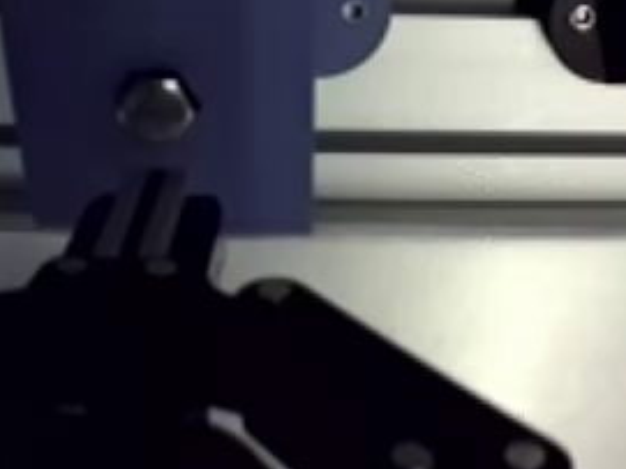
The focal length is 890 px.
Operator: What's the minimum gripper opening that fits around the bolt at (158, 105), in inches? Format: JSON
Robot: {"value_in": 0.7}
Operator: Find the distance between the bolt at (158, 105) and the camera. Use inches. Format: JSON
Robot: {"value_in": 8.0}
